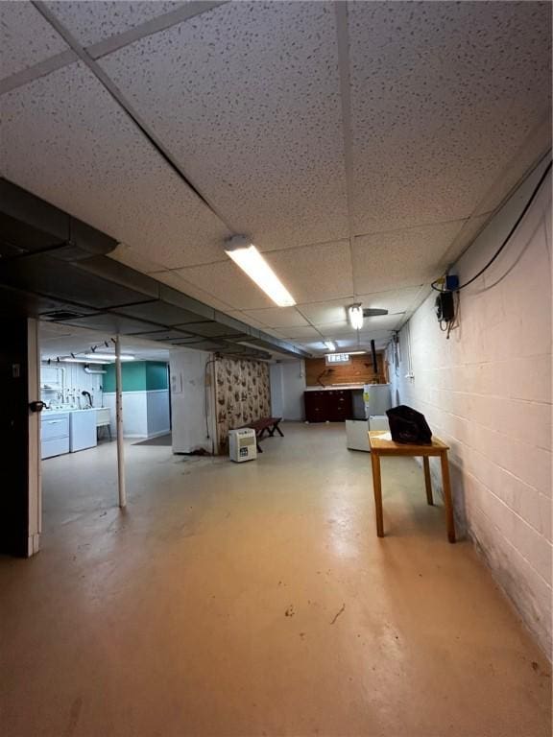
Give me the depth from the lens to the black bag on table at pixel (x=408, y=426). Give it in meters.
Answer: 3.178 m.
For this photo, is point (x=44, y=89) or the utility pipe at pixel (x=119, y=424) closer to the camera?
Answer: Point (x=44, y=89).
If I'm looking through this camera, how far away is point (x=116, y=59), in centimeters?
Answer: 132.6 cm.
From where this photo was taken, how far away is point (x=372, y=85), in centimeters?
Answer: 143.1 cm.
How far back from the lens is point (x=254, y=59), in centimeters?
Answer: 134.0 cm.
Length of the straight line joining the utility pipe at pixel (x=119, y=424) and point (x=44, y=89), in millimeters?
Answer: 3376 mm.
